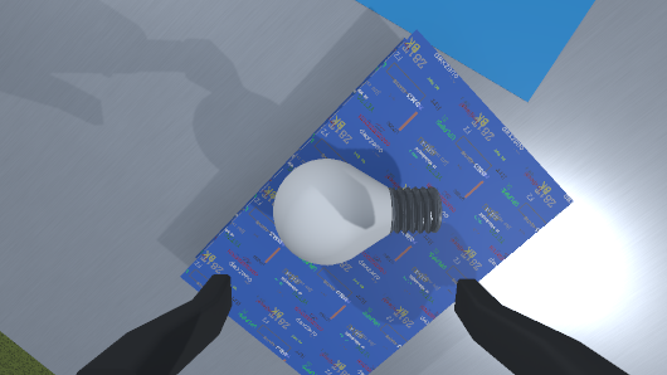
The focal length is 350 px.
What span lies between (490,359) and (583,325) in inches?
2.98

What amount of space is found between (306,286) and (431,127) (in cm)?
12.9

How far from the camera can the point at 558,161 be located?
0.253 meters

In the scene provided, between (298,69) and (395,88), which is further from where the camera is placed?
(298,69)

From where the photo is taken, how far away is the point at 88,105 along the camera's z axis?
23.2 cm

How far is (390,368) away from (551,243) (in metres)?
0.157

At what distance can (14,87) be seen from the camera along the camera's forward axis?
227mm

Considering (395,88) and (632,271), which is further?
(632,271)

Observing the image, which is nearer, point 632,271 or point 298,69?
point 298,69

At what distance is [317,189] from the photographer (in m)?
0.168

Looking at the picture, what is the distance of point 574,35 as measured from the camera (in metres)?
0.233

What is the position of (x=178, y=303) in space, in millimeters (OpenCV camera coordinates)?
(-121, 90, 271)

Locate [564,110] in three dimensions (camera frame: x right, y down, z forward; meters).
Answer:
(0.154, -0.052, 0.244)

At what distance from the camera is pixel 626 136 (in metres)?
0.250

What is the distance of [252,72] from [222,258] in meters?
0.124

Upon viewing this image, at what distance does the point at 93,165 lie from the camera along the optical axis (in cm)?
24.2

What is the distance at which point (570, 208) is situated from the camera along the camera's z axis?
0.262m

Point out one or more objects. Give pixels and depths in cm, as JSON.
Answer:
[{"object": "book", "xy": [400, 272], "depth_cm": 23.7}, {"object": "bulb", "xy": [346, 212], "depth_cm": 16.8}]
